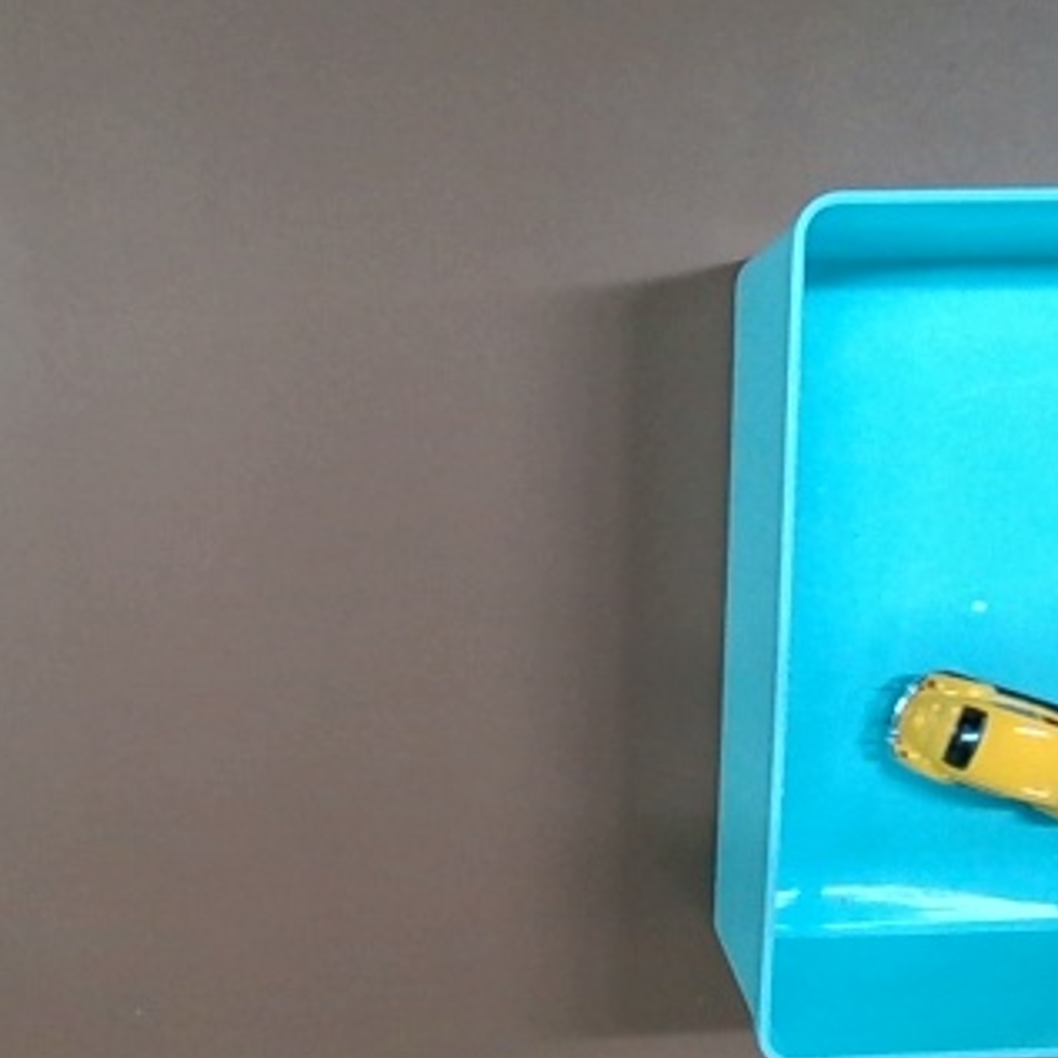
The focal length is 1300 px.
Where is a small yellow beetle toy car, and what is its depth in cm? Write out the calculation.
Position in the image: (962, 729)
Opposite edges: (998, 793), (1029, 694)
Apparent size = sqrt((1029 - 998)**2 + (793 - 694)**2) = 104 px
Physical size ~ 4.5 cm
Distance = focal length * physical size / apparent size = 1300 * 4.5 / 104 = 56.2 cm
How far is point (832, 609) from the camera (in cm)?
56.4
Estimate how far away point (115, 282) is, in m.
0.531
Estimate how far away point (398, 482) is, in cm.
55.0
